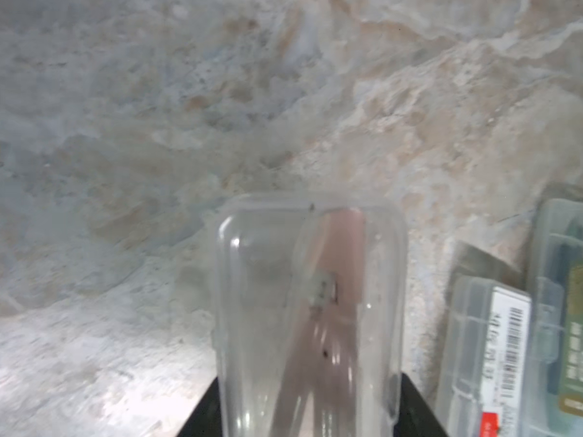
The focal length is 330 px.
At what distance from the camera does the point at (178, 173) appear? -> Close to 128 mm.
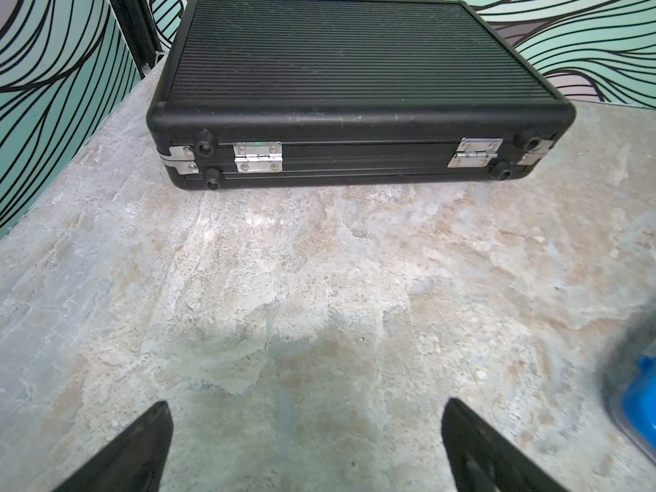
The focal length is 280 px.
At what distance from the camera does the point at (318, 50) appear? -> Close to 229 mm.
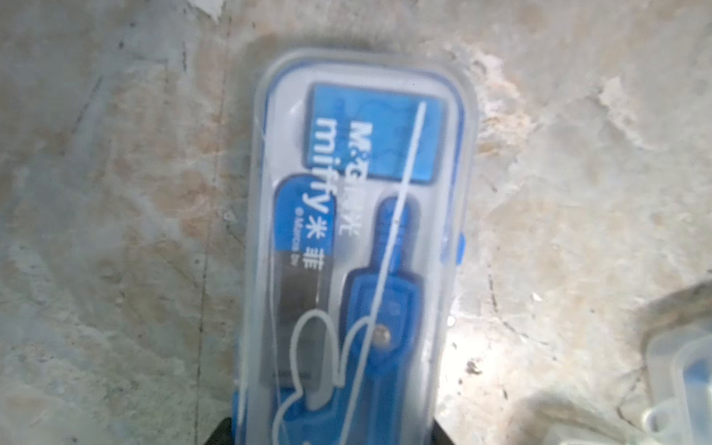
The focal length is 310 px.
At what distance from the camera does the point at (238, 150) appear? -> Close to 86 mm.
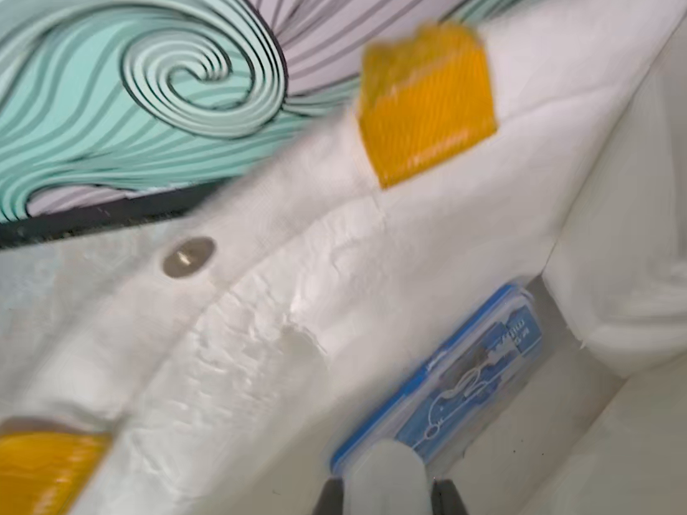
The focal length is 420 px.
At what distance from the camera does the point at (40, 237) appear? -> Close to 391 mm.
